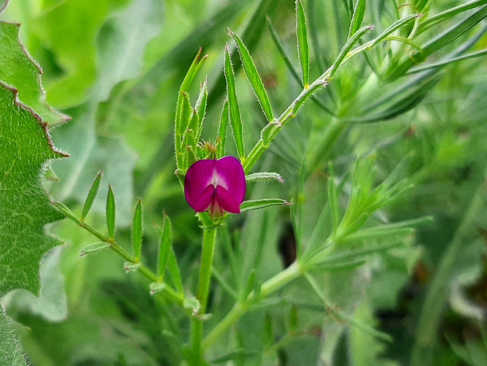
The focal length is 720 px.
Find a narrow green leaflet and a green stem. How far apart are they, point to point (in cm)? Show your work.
Narrow green leaflet: at (183, 108), depth ~ 14.6 cm
Green stem: at (121, 254), depth ~ 16.3 cm
Gap across the image ~ 3.5 cm
Depth gap = 16.3 - 14.6 = 1.7 cm
Total distance = sqrt(gap across the image**2 + depth gap**2) = sqrt(3.5**2 + 1.7**2) = 3.9 cm
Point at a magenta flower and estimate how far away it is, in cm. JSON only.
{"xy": [215, 186], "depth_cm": 14.4}
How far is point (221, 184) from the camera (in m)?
0.145
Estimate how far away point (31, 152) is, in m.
0.161
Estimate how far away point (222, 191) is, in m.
0.146
